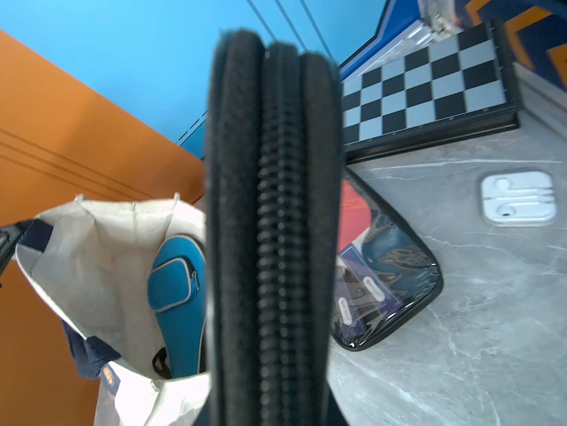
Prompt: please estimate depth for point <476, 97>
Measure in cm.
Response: The camera is 33.3 centimeters from point <476, 97>.

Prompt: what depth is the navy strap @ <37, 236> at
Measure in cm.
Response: I'd say 30.2 centimeters.

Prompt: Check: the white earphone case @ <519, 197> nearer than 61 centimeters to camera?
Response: yes

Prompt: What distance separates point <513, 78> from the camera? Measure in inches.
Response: It's 12.4 inches away.

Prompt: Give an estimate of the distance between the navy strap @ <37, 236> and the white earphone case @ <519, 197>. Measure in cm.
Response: It's about 60.7 centimeters.

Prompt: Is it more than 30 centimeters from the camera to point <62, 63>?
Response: yes

